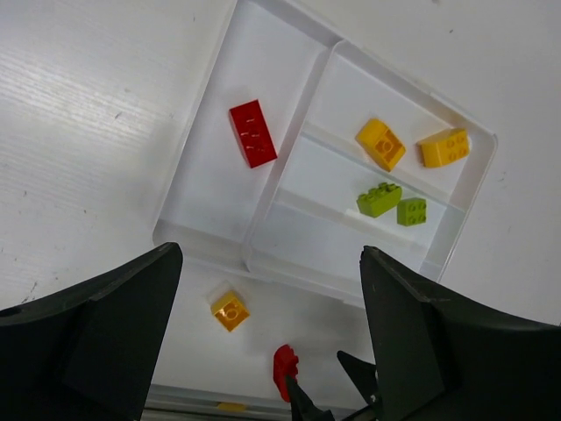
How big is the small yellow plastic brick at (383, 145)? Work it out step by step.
True span ~ 6.0 cm
Edge pixels: (364, 126), (398, 161)
Apparent span = sqrt((398 - 364)**2 + (161 - 126)**2) = 49 px
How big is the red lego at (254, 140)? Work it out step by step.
True span ~ 6.2 cm
Edge pixels: (241, 104), (262, 163)
Apparent span = sqrt((262 - 241)**2 + (163 - 104)**2) = 63 px
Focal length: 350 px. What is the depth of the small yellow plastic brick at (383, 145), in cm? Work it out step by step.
Distance = focal length * true span / apparent span = 350 * 6.0 / 49 = 42.9 cm
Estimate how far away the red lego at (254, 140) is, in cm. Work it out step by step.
Distance = focal length * true span / apparent span = 350 * 6.2 / 63 = 34.4 cm
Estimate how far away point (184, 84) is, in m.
0.342
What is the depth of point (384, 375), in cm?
11.2
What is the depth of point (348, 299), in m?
0.460
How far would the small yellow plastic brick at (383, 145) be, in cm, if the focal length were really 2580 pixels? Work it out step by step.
Distance = focal length * true span / apparent span = 2580 * 6.0 / 49 = 315.9 cm
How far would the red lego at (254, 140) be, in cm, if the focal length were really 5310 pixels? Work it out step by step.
Distance = focal length * true span / apparent span = 5310 * 6.2 / 63 = 522.6 cm
